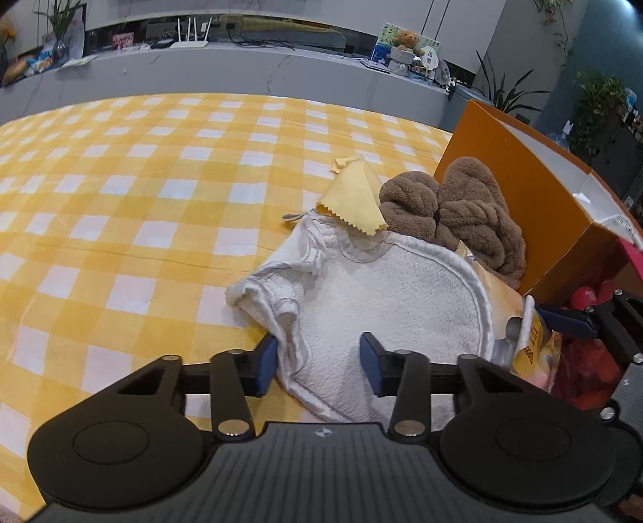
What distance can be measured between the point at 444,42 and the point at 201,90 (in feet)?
4.72

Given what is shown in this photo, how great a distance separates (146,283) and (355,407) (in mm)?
142

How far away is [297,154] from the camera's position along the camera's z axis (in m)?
0.30

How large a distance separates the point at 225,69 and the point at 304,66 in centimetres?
39.3

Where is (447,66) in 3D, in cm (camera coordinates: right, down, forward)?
(77.9, -126.2, 146.5)

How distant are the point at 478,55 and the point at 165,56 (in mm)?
1802

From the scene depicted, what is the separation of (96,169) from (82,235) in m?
0.10

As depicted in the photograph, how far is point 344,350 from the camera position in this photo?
0.16 meters

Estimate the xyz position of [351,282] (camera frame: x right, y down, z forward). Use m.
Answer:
(0.017, 0.009, 0.183)

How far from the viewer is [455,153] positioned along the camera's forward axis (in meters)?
0.30

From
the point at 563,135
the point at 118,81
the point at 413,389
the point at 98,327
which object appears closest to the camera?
the point at 413,389

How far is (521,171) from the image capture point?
7.88 inches

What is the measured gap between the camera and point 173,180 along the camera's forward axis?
23.0cm

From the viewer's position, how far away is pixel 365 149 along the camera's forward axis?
0.34 meters

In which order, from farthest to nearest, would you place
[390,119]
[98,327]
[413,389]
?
[390,119] > [98,327] > [413,389]

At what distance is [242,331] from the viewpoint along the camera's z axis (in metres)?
0.16

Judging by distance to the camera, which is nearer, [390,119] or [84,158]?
[84,158]

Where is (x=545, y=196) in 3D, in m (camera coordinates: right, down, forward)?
(0.166, -0.053, 0.176)

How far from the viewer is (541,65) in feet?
4.43

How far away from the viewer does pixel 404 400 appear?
0.237 feet

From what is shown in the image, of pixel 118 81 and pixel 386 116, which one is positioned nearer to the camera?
pixel 386 116

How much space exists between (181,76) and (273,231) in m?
1.51

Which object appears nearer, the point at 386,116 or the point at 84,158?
the point at 84,158
